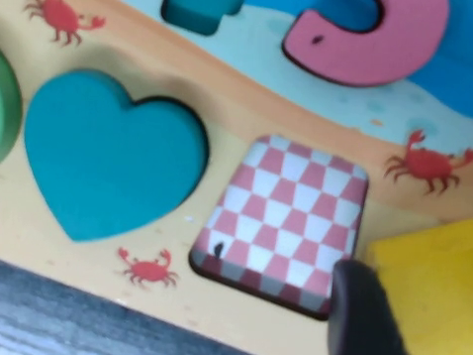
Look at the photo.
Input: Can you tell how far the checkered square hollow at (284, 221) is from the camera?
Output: 12.2 centimetres
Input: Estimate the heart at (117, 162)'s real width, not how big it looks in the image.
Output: 3.4 centimetres
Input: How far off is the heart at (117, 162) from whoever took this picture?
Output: 11.6 centimetres
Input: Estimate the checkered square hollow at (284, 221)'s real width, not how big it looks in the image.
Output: 2.9 centimetres
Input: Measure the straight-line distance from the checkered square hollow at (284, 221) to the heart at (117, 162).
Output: 3.6 centimetres
